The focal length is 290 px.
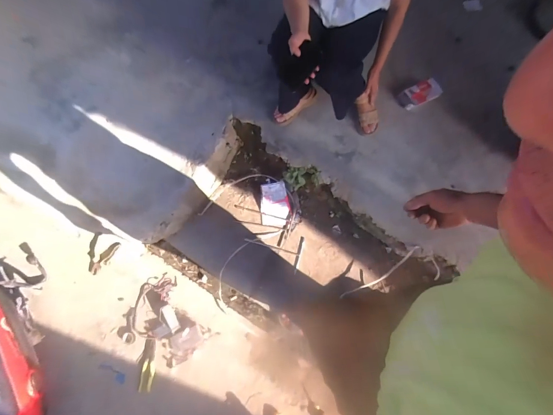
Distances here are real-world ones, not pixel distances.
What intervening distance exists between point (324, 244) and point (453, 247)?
0.565 m

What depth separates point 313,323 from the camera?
131.0cm

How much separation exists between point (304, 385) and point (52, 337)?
1119 mm

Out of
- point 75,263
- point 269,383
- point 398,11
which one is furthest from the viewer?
point 75,263

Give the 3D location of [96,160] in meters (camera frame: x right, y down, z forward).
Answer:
(-0.895, -0.236, 1.464)

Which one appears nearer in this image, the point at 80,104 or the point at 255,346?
the point at 255,346

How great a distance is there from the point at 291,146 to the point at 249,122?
244mm

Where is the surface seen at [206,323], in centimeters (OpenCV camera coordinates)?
(-31.0, 51.4, 130.6)

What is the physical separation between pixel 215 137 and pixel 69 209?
80.1 cm

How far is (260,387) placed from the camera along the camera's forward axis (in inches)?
49.35

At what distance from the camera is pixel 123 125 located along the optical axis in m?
1.505

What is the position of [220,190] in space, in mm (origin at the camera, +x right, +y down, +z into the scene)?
(-293, -89, 1531)

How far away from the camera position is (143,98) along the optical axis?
57.99 inches

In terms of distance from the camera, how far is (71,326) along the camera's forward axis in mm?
1302

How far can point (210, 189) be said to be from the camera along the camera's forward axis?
150.0cm

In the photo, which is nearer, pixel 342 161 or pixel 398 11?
pixel 398 11

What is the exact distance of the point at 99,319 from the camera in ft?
4.342

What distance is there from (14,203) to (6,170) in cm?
17.8

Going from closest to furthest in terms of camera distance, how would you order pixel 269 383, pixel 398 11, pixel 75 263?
1. pixel 398 11
2. pixel 269 383
3. pixel 75 263

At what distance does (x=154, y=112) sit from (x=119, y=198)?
46.9 cm

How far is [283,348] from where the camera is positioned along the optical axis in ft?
4.207

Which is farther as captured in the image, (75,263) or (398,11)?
(75,263)

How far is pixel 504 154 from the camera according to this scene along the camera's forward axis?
4.565 ft
